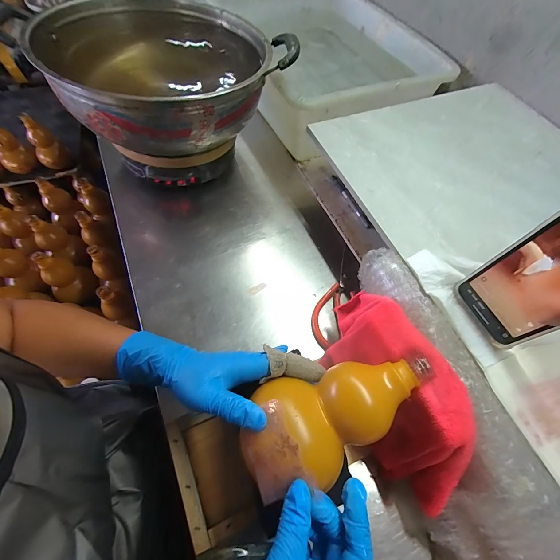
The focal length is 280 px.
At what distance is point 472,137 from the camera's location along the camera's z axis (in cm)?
46.4

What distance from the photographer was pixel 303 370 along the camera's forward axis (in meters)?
0.271

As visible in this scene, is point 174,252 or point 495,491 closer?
point 495,491

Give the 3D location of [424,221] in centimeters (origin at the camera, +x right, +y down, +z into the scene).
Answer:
(19.2, -7.8, 38.0)

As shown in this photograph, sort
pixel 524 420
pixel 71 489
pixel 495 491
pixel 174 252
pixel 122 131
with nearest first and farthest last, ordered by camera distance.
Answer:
pixel 71 489 → pixel 495 491 → pixel 524 420 → pixel 122 131 → pixel 174 252

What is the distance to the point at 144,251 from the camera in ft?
1.562

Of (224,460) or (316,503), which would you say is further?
(224,460)

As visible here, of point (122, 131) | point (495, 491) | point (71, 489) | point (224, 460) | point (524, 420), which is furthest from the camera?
point (122, 131)

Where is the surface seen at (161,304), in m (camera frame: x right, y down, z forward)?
(-0.174, 0.036, 0.409)

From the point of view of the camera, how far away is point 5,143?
93.5cm

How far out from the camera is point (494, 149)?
457 millimetres

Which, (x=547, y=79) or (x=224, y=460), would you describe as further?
(x=547, y=79)

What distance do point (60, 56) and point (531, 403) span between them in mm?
804

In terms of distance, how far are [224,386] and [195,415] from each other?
97 mm

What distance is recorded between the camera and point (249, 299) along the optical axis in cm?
42.7

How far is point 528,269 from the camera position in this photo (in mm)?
252

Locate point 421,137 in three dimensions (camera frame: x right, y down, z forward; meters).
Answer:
(0.227, -0.229, 0.460)

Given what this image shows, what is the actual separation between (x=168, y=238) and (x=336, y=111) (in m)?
0.398

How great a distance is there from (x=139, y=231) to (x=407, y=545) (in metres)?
0.567

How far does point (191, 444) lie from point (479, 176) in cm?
53.6

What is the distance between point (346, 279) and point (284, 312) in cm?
11.6

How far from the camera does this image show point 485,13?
557mm

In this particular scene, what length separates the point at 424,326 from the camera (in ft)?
0.930
